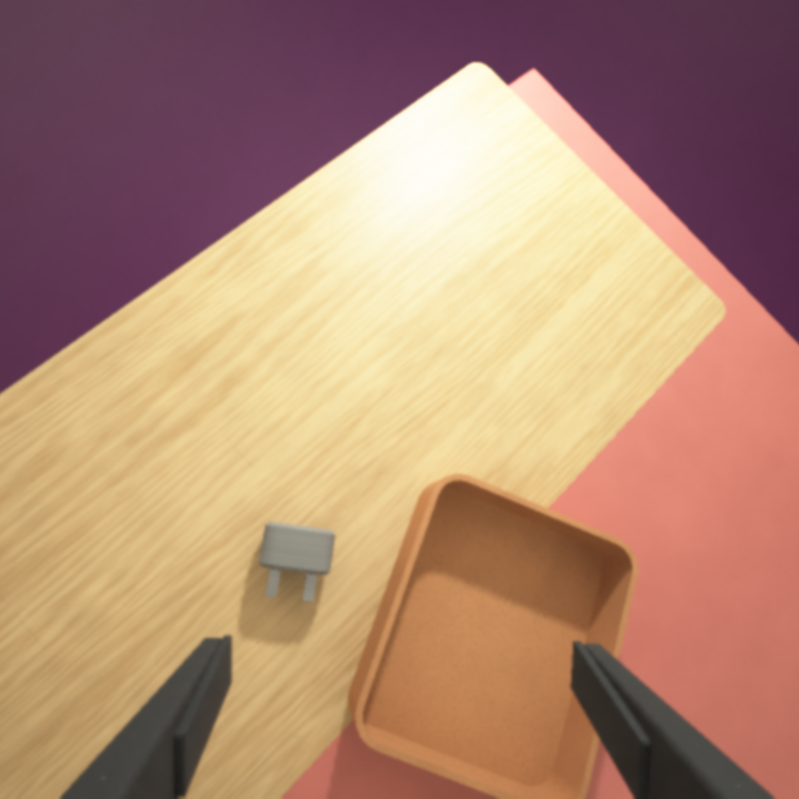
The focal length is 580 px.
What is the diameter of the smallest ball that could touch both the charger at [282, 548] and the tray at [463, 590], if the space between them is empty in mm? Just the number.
38
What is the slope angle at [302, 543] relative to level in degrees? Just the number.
0
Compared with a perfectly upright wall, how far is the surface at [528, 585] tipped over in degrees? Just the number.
90
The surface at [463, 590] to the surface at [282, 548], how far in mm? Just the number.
122
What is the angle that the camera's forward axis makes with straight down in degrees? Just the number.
18
